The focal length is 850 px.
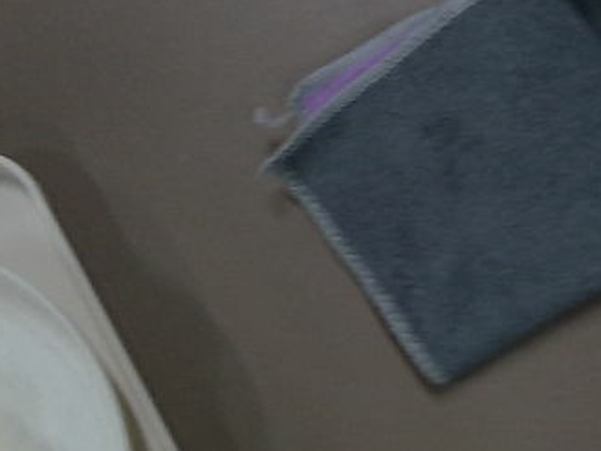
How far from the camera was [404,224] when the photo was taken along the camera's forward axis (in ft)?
1.023

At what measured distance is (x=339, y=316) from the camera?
31.5 cm

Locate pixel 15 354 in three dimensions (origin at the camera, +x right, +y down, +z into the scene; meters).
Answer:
(-0.109, 0.050, 0.336)

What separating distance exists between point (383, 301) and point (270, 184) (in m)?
0.064

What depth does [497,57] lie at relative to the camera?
311 mm

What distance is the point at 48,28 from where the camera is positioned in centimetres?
36.8

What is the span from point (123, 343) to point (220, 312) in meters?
0.041

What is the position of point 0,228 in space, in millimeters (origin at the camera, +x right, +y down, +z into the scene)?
(-122, 1, 357)

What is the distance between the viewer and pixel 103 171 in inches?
13.78

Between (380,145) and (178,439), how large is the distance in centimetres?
13.5

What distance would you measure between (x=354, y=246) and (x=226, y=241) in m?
0.051

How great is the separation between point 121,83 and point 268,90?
0.205 feet

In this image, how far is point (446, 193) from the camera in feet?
1.012

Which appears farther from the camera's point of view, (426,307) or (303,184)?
(303,184)

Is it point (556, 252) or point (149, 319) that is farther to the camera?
point (149, 319)

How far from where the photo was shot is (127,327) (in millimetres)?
336

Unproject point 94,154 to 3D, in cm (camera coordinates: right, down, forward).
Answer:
(-8.3, -2.8, 35.2)

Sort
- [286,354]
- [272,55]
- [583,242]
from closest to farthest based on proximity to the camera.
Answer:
[583,242], [286,354], [272,55]

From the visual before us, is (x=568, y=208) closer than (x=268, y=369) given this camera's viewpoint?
Yes

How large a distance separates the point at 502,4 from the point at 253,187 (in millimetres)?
117

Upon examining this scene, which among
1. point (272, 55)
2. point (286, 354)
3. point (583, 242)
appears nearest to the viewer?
point (583, 242)

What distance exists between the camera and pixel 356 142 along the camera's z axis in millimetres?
321

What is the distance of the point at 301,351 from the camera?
0.316 meters
